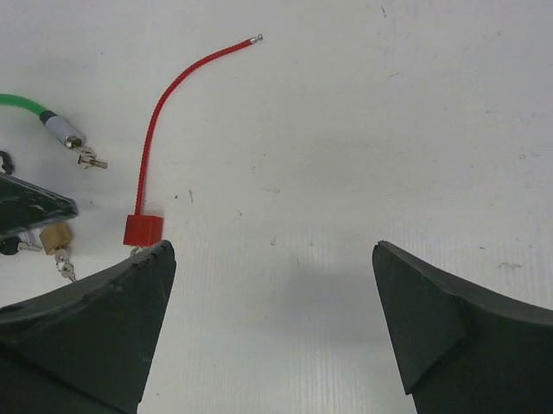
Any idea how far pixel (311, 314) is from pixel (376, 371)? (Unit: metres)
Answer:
0.07 metres
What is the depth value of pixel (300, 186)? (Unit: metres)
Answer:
0.32 metres
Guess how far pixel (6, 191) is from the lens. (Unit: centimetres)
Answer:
23 centimetres
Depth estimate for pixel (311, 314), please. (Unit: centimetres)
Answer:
30 centimetres
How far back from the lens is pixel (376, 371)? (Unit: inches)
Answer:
11 inches
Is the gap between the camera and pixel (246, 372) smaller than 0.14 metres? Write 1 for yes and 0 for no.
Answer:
0
